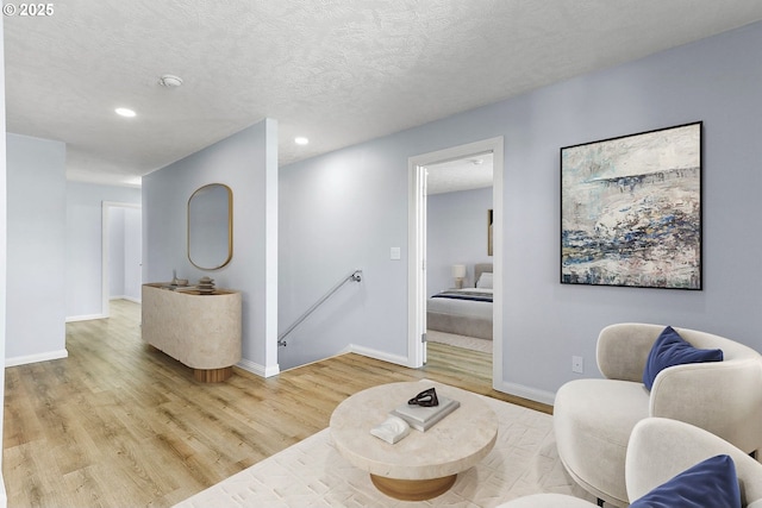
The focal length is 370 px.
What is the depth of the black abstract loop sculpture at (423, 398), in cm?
186.3
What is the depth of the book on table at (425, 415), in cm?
177.3
